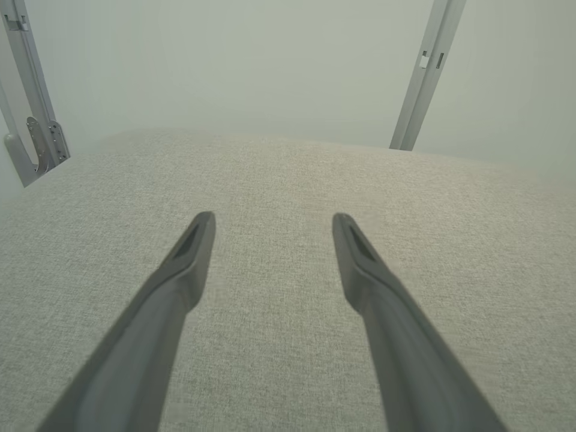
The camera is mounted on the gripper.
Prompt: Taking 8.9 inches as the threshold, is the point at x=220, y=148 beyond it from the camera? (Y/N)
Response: Y.

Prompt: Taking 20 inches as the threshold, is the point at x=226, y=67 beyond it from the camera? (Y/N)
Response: Y.

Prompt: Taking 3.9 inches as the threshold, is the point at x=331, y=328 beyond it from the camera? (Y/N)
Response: Y.

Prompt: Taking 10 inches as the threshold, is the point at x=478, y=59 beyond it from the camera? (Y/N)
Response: Y.

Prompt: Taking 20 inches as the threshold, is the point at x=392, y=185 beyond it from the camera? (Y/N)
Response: N.

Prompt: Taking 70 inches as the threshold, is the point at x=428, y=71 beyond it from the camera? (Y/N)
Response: N.

